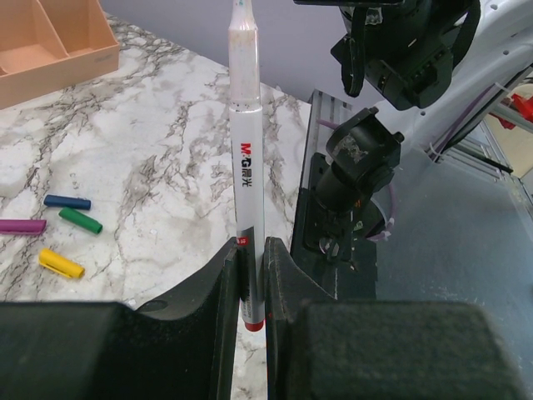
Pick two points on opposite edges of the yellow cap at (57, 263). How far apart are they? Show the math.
Actual size: about 4.2 cm
Opposite edges: (39, 254), (81, 275)
Apparent size = sqrt((81 - 39)^2 + (275 - 254)^2) = 47 px
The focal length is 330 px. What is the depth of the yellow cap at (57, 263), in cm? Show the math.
Depth = focal length * actual size / apparent size = 330 * 4.2 / 47 = 29.5 cm
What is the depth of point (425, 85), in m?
0.250
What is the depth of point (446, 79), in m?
0.253
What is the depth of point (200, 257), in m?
0.367
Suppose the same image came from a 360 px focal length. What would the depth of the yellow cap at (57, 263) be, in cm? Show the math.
Depth = focal length * actual size / apparent size = 360 * 4.2 / 47 = 32.2 cm
